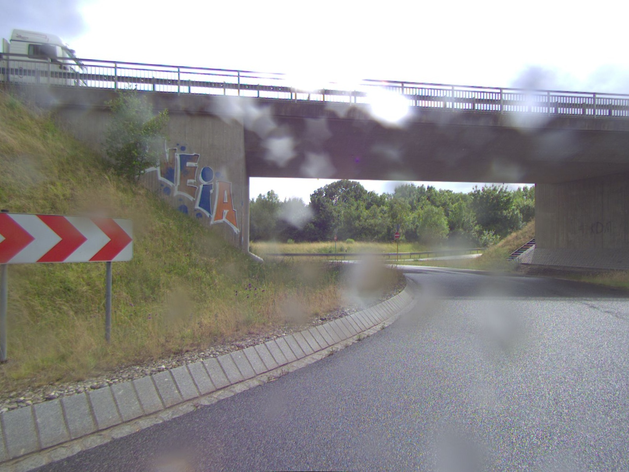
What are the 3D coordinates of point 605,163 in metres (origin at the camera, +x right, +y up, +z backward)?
(15.05, 3.59, -20.22)

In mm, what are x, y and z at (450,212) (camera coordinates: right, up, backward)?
(25487, 4149, -72846)

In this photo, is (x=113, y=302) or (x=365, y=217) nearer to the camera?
(x=113, y=302)

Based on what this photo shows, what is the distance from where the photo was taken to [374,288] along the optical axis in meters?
9.46

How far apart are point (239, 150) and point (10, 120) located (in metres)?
6.85

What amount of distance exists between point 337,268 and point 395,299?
5.61 metres

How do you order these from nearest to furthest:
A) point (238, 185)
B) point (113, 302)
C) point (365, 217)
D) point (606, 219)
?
point (113, 302) → point (238, 185) → point (606, 219) → point (365, 217)

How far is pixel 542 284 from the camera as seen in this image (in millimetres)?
13868

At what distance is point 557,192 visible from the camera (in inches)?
1044

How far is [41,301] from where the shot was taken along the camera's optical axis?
609 cm

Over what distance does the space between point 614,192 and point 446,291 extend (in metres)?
18.0

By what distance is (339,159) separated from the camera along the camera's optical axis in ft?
63.3

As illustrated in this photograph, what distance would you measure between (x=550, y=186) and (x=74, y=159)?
28357 millimetres

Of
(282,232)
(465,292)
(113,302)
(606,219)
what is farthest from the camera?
(282,232)

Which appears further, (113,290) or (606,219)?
(606,219)

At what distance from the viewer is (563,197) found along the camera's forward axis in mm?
25986

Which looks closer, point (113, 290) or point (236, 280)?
point (113, 290)

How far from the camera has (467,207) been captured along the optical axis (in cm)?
7738

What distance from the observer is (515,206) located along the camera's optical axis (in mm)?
78454

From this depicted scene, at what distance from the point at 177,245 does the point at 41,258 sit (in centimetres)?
563

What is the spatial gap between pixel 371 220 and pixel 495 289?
191 ft

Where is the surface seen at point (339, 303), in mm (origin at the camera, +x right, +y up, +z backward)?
(449, -1188, -7112)

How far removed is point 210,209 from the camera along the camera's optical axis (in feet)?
47.3
